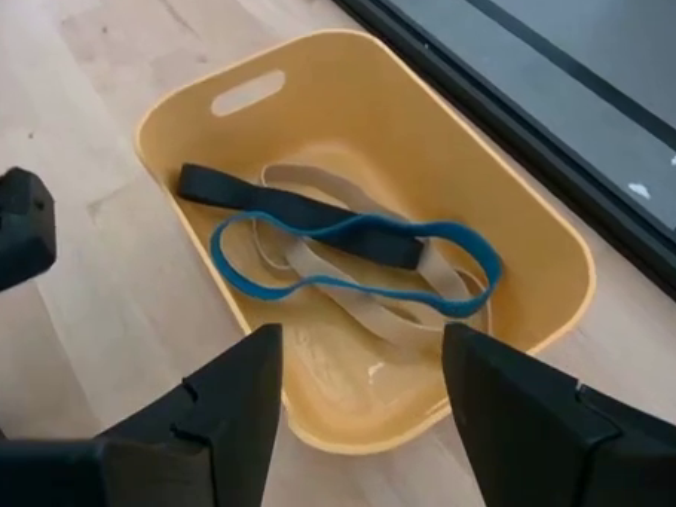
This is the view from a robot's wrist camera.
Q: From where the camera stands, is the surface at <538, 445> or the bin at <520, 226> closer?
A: the surface at <538, 445>
